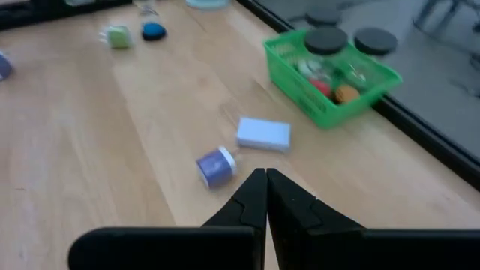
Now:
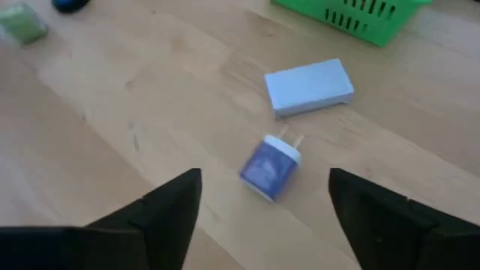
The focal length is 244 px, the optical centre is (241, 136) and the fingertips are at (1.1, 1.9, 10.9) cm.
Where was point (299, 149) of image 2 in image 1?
[237, 162]
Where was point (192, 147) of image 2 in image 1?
[179, 142]
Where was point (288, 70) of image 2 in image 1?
[257, 120]
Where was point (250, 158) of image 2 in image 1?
[207, 156]
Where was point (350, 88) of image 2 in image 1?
[287, 143]
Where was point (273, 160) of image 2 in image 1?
[218, 161]
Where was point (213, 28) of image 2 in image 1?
[227, 81]
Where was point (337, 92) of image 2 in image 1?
[279, 142]
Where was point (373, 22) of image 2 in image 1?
[318, 112]
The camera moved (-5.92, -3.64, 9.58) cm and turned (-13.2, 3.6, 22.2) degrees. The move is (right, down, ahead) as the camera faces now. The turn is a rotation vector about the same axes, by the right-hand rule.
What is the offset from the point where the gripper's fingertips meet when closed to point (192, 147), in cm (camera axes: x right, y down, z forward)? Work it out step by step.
Match in image 1: (179, 142)
Lens distortion: small
Corrected for the turn = (179, 142) rotated by (13.2, -3.6, -22.2) degrees = (158, 113)
Parallax in x = 158 - 192 = -34 px
Pixels from centre = 158 - 241 = -83 px
Depth = (focal length × move right - pixels from centre × move ahead) / parallax = (244 × (-5.92) - (-83) × 9.58) / (-34) = (-1444.48 - (-795.14)) / (-34) = -649.34 / (-34) = 19.1 cm
Right of the camera = (x - centre x) × depth / focal length = (192 - 241) × 19.1 / 244 = -3.8 cm
Down from the camera = (y - centre y) × depth / focal length = (147 - 136) × 19.1 / 244 = 0.9 cm
From the fingertips = (right, down, depth) - fingertips = (-3.8, 0.9, 19.1) - (1.1, 1.9, 10.9) = (-4.9, -1.0, 8.2) cm
Between the fingers? no
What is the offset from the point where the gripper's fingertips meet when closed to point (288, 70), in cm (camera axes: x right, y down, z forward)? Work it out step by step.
Match in image 1: (257, 120)
Lens distortion: small
Corrected for the turn = (257, 120) rotated by (13.2, -3.6, -22.2) degrees = (224, 61)
Parallax in x = 224 - 288 = -64 px
Pixels from centre = 224 - 241 = -17 px
Depth = (focal length × move right - pixels from centre × move ahead) / parallax = (244 × (-5.92) - (-17) × 9.58) / (-64) = (-1444.48 - (-162.86)) / (-64) = -1281.62 / (-64) = 20.0 cm
Right of the camera = (x - centre x) × depth / focal length = (288 - 241) × 20.0 / 244 = 3.9 cm
Down from the camera = (y - centre y) × depth / focal length = (70 - 136) × 20.0 / 244 = -5.4 cm
From the fingertips = (right, down, depth) - fingertips = (3.9, -5.4, 20.0) - (1.1, 1.9, 10.9) = (2.8, -7.3, 9.1) cm
Between the fingers? no
